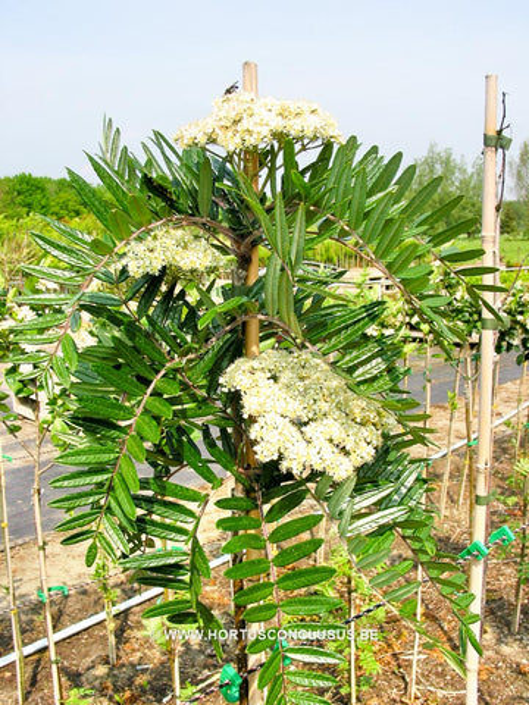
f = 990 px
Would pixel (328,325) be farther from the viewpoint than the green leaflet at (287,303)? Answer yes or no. Yes
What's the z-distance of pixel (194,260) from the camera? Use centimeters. 74.9 centimeters
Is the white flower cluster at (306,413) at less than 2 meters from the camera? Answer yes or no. Yes
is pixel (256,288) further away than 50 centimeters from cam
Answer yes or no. Yes
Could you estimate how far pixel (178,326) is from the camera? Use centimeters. 83.7 centimeters
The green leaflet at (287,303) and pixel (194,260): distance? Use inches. 3.8 inches
